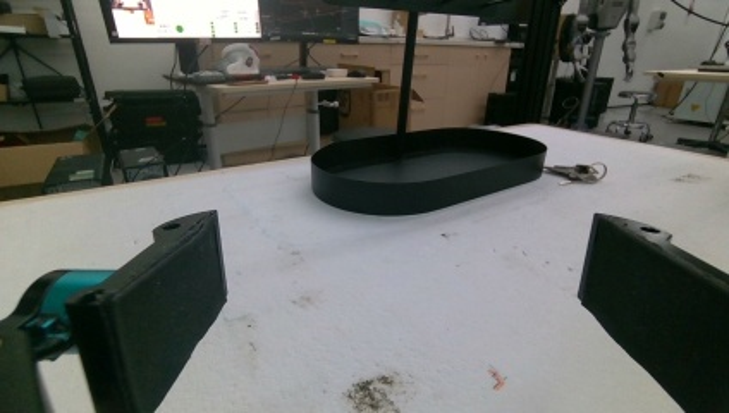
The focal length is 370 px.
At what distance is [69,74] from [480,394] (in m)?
3.10

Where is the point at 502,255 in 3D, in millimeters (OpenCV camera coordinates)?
(102, 36, 275)

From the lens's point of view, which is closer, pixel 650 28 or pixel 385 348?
pixel 385 348

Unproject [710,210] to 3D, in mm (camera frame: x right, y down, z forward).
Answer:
(349, 4, 374)

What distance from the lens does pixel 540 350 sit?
0.607 ft

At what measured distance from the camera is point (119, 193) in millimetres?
371

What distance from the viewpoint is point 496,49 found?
8.765 ft

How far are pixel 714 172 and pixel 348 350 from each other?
595 mm

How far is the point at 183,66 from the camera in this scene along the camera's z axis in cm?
165.9

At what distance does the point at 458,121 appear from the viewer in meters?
2.72

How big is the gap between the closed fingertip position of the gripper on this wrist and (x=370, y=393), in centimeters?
8.6

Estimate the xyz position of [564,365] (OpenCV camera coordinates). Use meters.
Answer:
(0.095, 0.075, 0.176)

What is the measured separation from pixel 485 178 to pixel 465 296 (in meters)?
0.18

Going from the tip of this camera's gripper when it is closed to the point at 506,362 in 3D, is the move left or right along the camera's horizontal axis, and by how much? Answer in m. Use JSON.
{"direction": "right", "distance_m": 0.058}

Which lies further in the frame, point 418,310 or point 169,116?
point 169,116

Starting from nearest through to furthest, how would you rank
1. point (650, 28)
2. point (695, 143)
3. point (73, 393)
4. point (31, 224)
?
point (73, 393), point (31, 224), point (695, 143), point (650, 28)

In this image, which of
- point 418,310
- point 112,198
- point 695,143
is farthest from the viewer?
point 695,143

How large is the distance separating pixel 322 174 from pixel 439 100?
2406mm

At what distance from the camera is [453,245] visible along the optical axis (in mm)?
289

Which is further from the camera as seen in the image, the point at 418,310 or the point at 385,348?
the point at 418,310

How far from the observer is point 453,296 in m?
0.23

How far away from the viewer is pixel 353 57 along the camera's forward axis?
87.40 inches

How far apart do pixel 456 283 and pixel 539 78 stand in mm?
2053

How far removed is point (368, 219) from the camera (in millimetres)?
330

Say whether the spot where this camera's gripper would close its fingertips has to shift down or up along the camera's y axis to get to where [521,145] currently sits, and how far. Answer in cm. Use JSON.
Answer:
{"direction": "up", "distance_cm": 8.8}

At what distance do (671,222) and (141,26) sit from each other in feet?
5.75

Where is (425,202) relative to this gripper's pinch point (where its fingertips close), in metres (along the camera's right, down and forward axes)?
(0.045, -0.012, 0.224)
